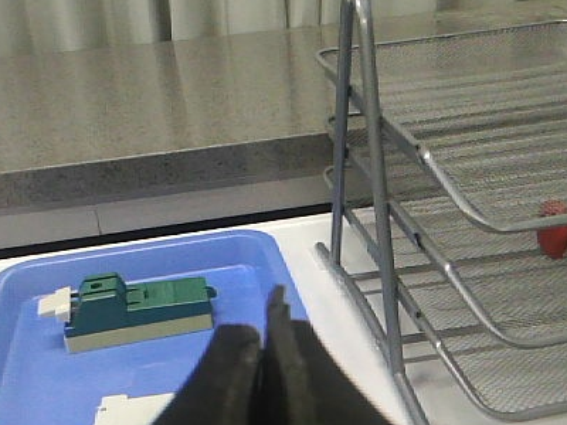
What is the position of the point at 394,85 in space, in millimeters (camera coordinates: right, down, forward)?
(103, -118, 648)

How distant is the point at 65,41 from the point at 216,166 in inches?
23.52

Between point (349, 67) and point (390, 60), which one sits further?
point (390, 60)

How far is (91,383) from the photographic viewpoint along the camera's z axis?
519mm

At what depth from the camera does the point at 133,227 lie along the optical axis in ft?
2.427

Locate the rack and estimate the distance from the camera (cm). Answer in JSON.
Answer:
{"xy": [346, 111], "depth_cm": 53.3}

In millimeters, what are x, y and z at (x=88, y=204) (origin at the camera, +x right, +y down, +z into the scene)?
(-202, -8, 714)

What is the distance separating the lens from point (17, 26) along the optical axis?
3.851 ft

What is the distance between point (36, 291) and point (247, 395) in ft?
1.924

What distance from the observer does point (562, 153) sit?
0.506 m

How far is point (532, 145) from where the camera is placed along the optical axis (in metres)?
0.522

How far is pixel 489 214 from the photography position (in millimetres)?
392

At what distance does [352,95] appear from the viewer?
1.730 feet

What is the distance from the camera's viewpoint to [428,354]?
53.2 cm

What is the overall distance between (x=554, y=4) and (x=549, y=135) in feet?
2.678

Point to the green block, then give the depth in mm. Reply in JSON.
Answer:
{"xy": [142, 309], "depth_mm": 553}

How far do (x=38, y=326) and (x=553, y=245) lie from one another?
437mm

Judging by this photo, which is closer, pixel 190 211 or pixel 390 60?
pixel 390 60

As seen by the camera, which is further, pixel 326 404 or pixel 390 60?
pixel 390 60
